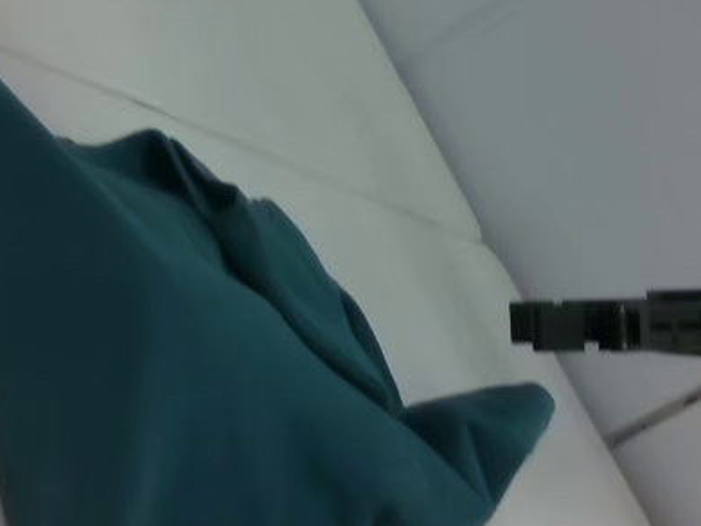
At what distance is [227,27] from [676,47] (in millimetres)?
399

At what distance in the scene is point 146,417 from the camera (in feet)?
1.011

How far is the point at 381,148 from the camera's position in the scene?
2.801ft

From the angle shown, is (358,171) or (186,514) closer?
(186,514)

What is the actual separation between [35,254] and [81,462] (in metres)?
0.064

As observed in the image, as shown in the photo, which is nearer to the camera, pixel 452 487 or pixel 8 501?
pixel 8 501

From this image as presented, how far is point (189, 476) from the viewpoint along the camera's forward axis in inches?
12.41

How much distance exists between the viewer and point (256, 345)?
13.07 inches

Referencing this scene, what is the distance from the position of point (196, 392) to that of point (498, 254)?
67.7 cm

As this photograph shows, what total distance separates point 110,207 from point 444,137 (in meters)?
0.706

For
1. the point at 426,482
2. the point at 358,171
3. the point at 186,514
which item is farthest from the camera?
the point at 358,171

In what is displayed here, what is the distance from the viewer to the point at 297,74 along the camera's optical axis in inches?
30.89

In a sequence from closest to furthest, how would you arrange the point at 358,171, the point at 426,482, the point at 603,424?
the point at 426,482 → the point at 358,171 → the point at 603,424

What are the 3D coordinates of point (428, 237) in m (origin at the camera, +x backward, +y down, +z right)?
(-0.826, -0.019, 0.059)

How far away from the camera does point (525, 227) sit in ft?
3.156

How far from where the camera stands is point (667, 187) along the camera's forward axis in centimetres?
90.6

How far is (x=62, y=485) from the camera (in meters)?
0.307

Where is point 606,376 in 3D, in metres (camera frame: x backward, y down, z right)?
(-0.915, 0.091, 0.207)

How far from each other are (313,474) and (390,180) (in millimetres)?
502

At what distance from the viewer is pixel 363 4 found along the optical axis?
1064 mm

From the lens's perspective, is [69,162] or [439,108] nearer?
[69,162]

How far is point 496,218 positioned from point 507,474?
56.6 cm

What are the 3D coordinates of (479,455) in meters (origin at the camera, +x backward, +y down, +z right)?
(-0.422, 0.072, 0.048)
